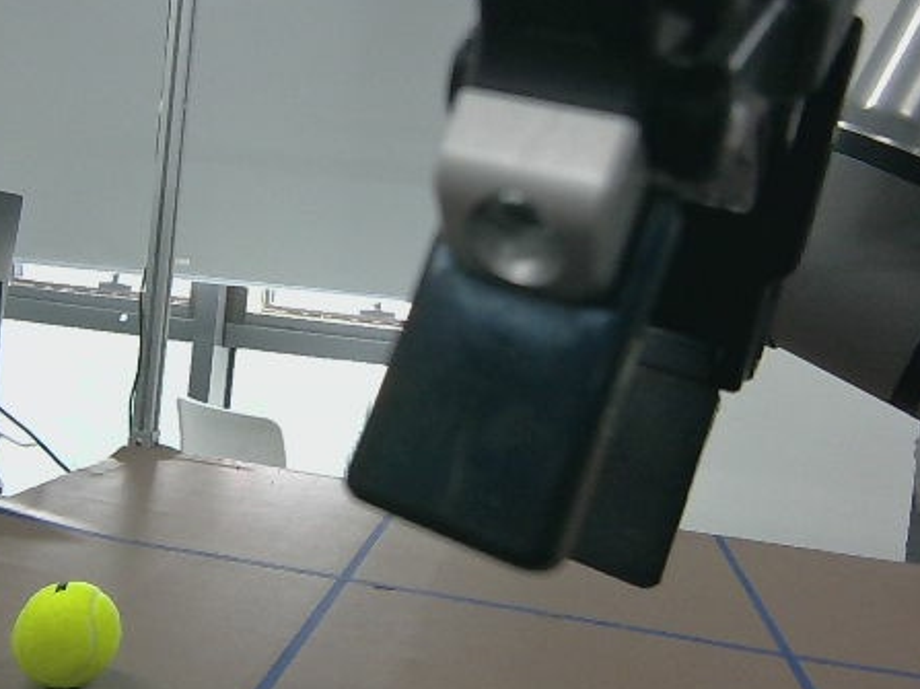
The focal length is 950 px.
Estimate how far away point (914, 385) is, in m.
0.378
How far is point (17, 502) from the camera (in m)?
1.024
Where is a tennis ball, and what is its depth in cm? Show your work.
Location: (66, 626)
Edges: (31, 598), (102, 670)
Size in pixels = √((102 − 31)² + (670 − 598)²) = 101 px
Physical size ≈ 6.6 cm
Distance from the camera = focal length × physical size ÷ size in pixels = 950 × 6.6 ÷ 101 = 62.1 cm
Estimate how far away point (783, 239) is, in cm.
17.5
